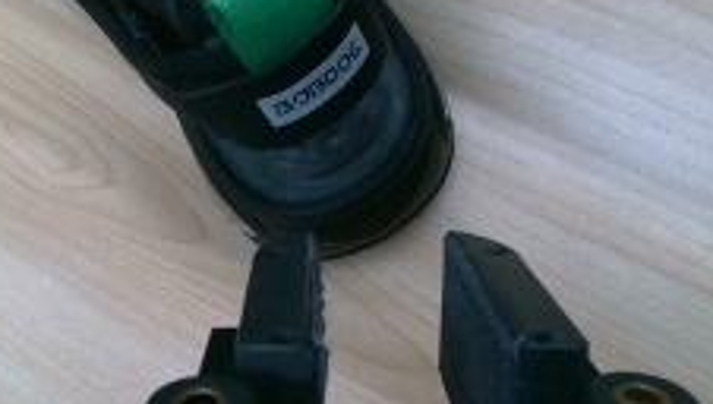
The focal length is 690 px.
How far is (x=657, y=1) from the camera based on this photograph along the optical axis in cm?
21.3

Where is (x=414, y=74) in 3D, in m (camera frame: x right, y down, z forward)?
(0.015, -0.033, 0.181)

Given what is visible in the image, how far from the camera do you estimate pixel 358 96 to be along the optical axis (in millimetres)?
145

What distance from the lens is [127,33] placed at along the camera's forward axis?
159mm

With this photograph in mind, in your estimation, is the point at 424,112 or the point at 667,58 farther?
the point at 667,58

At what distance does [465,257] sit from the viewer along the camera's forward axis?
0.097 meters

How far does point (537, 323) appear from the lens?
7.8 cm

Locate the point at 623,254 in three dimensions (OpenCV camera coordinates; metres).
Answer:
(0.076, 0.015, 0.199)

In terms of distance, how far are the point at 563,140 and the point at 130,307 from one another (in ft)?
0.462

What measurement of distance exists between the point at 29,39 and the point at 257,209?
0.115 meters

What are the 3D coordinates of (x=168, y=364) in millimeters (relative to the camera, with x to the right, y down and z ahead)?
(-57, 50, 204)

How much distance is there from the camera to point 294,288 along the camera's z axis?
8.8 centimetres

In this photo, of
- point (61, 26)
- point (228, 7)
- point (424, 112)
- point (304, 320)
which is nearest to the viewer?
point (304, 320)

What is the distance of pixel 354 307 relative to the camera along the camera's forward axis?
203 millimetres

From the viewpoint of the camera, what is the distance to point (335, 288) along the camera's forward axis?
0.671ft

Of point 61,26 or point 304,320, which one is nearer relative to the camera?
point 304,320

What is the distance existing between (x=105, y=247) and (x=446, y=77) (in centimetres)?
11.9

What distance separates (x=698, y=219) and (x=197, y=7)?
6.13 inches

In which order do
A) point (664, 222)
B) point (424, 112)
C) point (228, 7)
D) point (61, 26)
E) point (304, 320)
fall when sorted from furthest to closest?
point (61, 26), point (664, 222), point (424, 112), point (228, 7), point (304, 320)

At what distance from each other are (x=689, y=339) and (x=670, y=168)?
0.049 meters

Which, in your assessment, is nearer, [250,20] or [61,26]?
[250,20]

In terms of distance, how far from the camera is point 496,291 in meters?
0.086

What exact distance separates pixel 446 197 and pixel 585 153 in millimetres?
42
